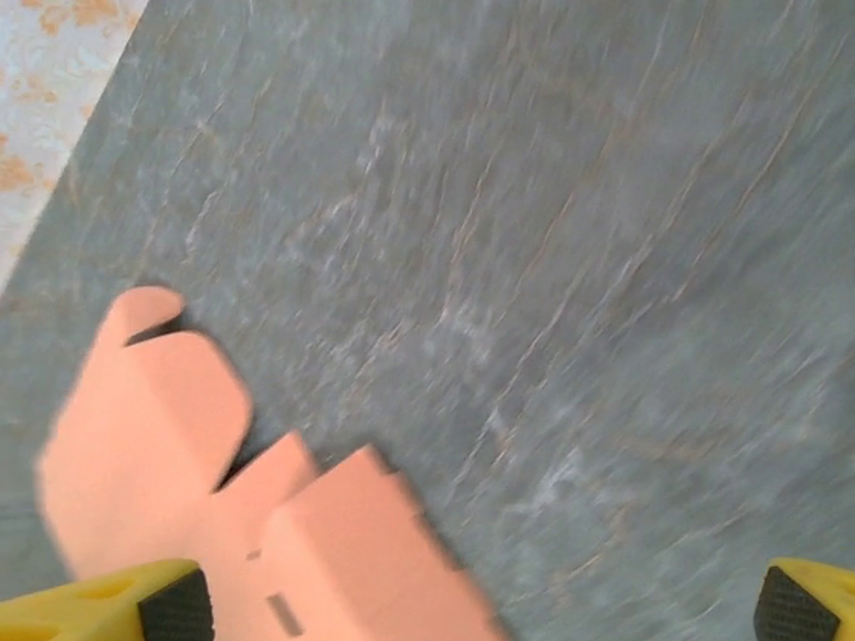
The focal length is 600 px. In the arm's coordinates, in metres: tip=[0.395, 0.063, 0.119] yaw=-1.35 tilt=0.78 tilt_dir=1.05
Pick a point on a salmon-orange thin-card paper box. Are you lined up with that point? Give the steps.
Salmon-orange thin-card paper box: pixel (353, 629)
Where the gripper would land, going straight down: (684, 493)
Offset right in the image ≈ -0.109 m
Offset up in the image ≈ -0.056 m
Image right, in the arm's axes = (cos(yaw), sin(yaw)) = (cos(-1.35), sin(-1.35)) = (0.219, -0.976)
Image up, in the arm's axes = (-sin(yaw), cos(yaw)) = (0.976, 0.219)
Move = offset right × image right + offset up × image up = -0.109 × (0.219, -0.976) + (-0.056) × (0.976, 0.219) = (-0.079, 0.094) m
Target = tip + move = (0.395, 0.063) + (-0.079, 0.094) = (0.316, 0.157) m
Length of the move = √((-0.079)² + 0.094²) = 0.123 m
Lined up (within 0.02 m)? 0.123 ≥ 0.02, so no
